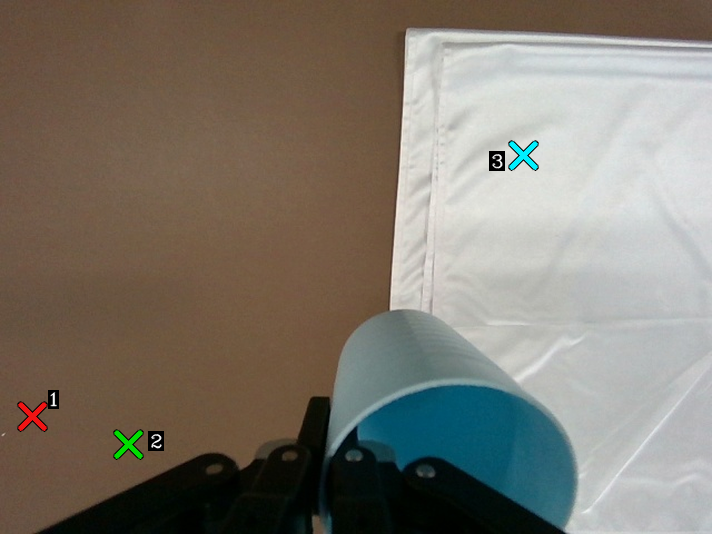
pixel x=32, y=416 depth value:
0.583 meters
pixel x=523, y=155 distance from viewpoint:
0.543 meters
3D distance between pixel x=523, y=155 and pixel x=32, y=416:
0.739 meters
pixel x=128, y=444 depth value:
0.595 meters
